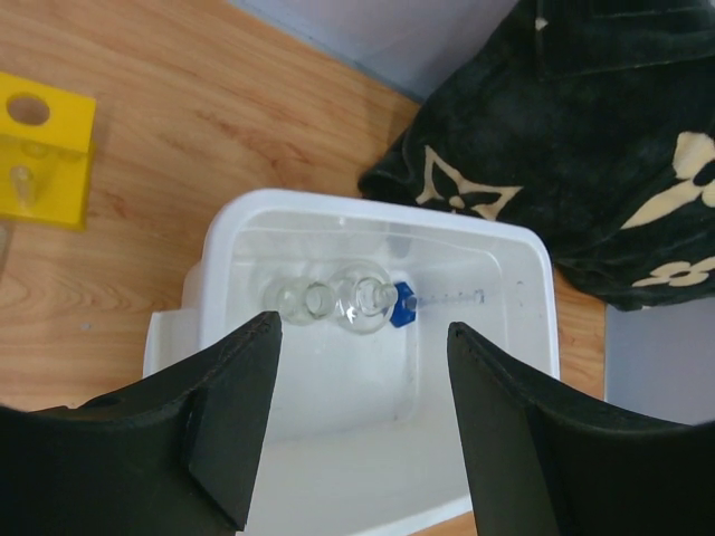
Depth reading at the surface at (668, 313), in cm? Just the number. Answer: 80.6
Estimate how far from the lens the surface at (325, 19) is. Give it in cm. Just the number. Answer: 49.3
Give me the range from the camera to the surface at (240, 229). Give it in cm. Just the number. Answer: 26.2
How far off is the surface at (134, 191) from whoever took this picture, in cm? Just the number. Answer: 38.7
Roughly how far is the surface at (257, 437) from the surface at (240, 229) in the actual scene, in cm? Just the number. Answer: 16.4
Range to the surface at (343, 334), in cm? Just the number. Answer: 49.3
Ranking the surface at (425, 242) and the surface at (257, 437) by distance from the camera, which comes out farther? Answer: surface at (425, 242)
